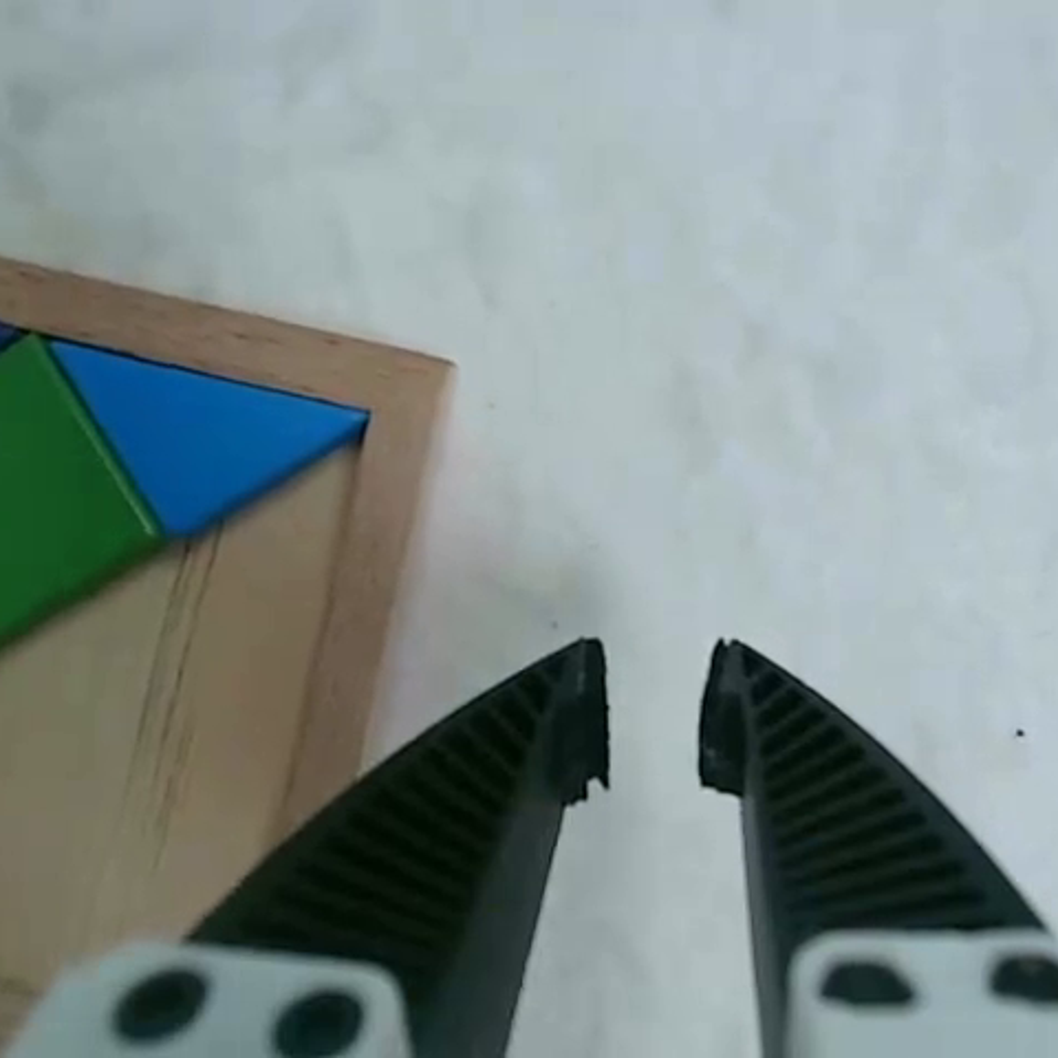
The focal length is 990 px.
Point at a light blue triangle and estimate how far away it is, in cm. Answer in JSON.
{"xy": [199, 430], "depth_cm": 14.3}
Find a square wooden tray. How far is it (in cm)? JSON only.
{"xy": [397, 554], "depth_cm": 14.8}
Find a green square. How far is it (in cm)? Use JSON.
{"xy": [12, 488], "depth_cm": 14.1}
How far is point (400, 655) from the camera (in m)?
0.150
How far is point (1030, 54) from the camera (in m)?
0.149
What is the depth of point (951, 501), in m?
0.151
